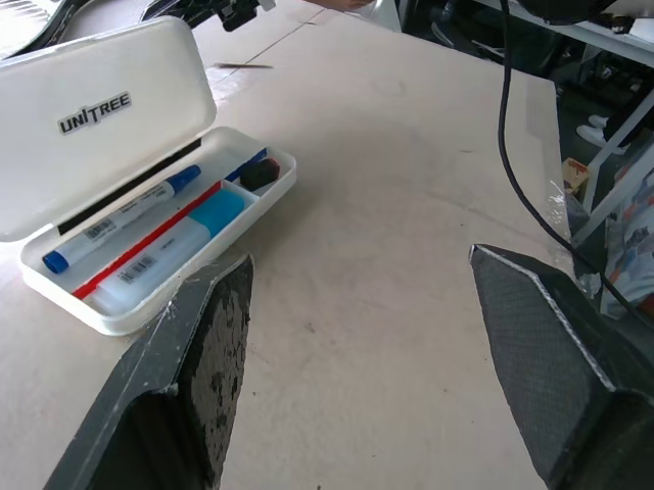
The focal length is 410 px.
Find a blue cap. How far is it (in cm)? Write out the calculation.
Location: (180, 179)
Endpoints: (171, 186), (198, 167)
Size in pixels = √((198 − 171)² + (186 − 167)²) = 33 px
Physical size ≈ 2.6 cm
Distance from the camera = focal length × physical size ÷ size in pixels = 410 × 2.6 ÷ 33 = 32.3 cm
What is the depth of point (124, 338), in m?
0.219
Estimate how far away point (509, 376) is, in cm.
8.5
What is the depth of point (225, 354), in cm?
7.7
